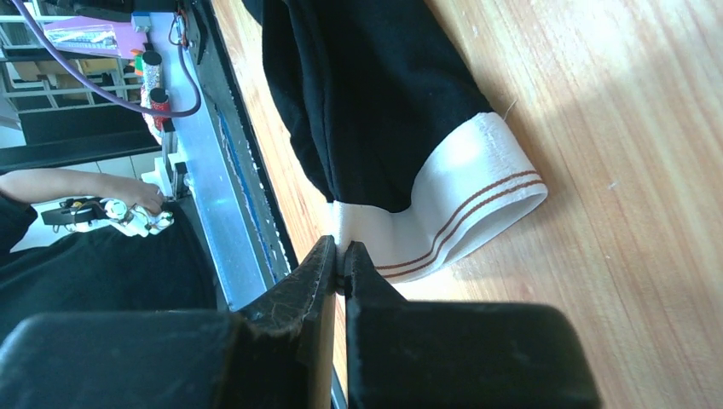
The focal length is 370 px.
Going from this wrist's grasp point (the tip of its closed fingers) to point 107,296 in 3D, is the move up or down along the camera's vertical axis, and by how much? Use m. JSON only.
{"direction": "down", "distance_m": 0.200}

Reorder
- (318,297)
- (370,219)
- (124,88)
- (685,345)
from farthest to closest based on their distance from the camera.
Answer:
(124,88), (370,219), (685,345), (318,297)

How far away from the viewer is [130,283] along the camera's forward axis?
2.851ft

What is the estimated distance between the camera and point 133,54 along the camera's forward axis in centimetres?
87.3

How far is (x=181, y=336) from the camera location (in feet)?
0.106

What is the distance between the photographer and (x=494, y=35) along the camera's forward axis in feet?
0.438

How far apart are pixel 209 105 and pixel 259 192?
0.597 feet

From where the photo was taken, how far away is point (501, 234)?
154 millimetres

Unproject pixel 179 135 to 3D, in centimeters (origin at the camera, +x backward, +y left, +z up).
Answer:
(-85.3, 41.8, 15.6)

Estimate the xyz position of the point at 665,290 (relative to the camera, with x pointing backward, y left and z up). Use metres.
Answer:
(-0.108, -0.092, -0.026)

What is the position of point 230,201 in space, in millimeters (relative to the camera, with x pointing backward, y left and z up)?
(-564, 196, 1)

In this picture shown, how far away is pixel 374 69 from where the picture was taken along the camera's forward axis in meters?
0.165

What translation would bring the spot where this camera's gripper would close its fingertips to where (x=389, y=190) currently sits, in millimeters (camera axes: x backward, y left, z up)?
(-14, -20, 23)

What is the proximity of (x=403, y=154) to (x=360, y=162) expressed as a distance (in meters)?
0.021

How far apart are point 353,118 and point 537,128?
0.243ft

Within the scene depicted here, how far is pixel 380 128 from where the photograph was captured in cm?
16.4

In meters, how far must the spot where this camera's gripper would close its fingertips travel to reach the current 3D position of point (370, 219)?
0.016

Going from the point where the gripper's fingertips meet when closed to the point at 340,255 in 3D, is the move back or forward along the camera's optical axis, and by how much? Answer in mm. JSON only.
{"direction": "back", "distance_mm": 24}

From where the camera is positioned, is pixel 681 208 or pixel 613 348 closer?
pixel 681 208

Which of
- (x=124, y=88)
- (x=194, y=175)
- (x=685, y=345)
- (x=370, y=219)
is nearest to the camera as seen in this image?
(x=685, y=345)

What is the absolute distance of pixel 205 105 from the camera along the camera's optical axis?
0.536m

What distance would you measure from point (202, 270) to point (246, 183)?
2.014ft

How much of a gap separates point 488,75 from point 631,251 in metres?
0.078

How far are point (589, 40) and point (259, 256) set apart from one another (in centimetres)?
45.7

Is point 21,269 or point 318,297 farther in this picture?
point 21,269

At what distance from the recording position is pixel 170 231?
3.173 feet
